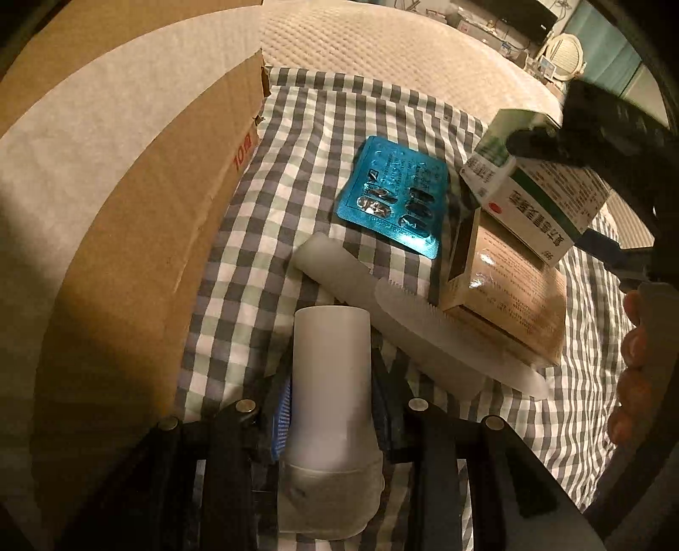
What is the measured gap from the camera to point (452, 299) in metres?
0.13

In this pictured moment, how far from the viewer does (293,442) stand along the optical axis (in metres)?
0.08

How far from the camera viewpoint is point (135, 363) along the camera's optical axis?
0.224 feet

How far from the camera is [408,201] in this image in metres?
0.16

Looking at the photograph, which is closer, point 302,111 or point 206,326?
point 206,326

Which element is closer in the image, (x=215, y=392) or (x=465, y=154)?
(x=215, y=392)

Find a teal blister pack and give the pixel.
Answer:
(392,193)

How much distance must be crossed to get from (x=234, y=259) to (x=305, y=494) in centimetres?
11.5

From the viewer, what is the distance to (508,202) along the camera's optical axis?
118mm

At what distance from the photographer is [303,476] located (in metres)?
0.07

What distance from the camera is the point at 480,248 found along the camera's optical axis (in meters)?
0.13

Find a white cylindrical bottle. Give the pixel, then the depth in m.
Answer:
(331, 381), 0.088 m

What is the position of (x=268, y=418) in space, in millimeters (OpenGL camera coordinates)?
(-20, -41, -75)

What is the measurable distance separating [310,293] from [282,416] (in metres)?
0.07

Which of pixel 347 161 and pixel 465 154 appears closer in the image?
pixel 347 161

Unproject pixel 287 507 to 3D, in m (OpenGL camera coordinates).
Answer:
(-0.016, -0.085, -0.074)

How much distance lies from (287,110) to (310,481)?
0.812 feet

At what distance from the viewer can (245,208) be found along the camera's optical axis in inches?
5.60

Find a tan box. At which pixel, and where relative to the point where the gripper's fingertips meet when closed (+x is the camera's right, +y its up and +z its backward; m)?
(504, 292), offset (0.099, 0.033, 0.007)

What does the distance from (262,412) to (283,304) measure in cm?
5.9
